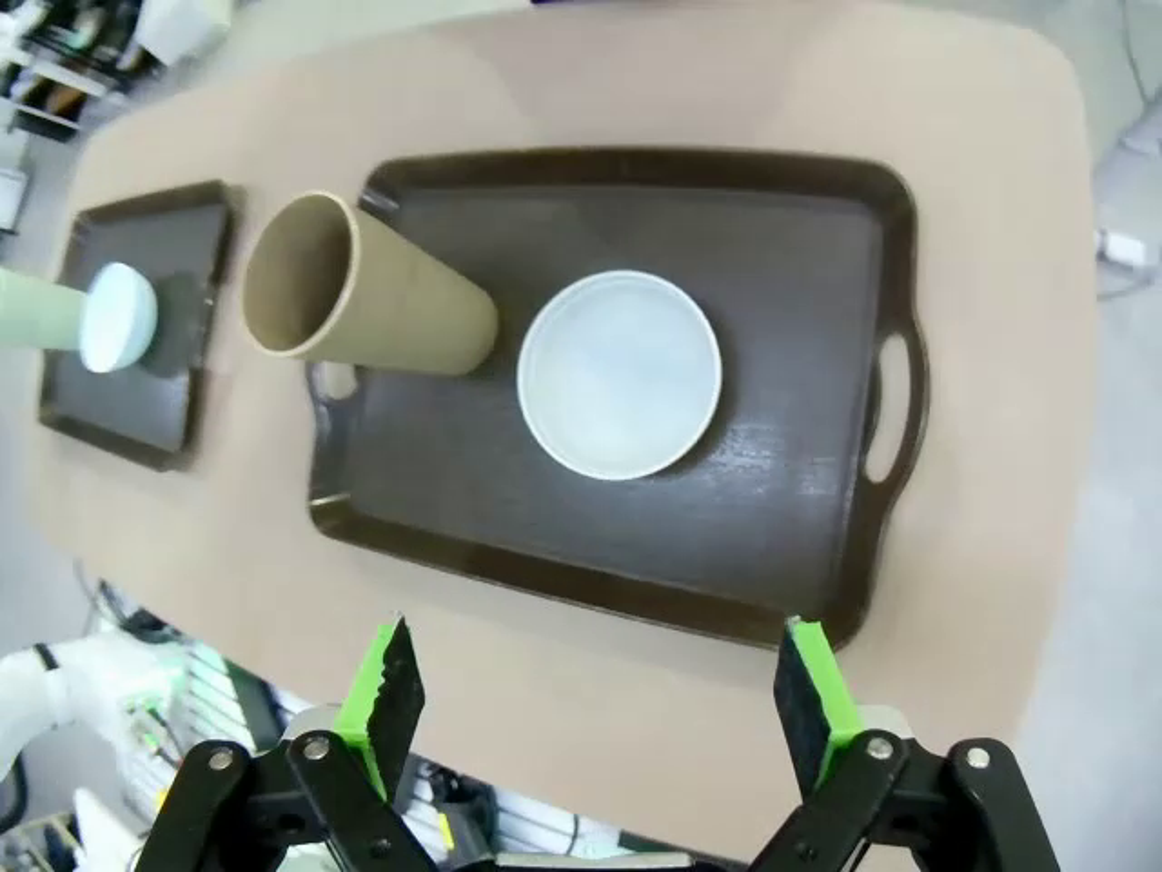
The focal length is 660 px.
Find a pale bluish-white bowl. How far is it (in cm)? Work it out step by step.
Pixel: (621, 373)
Edge pixels: (516, 375), (721, 375)
Size in the image = 721 - 516 = 205 px
Actual size ≈ 11.6 cm
Distance = focal length · actual size / size in the image = 660 · 11.6 / 205 = 37.3 cm
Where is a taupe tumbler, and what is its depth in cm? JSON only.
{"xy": [365, 293], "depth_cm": 29.4}
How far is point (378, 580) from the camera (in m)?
0.472
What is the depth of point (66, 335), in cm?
57.1
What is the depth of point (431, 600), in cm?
45.5
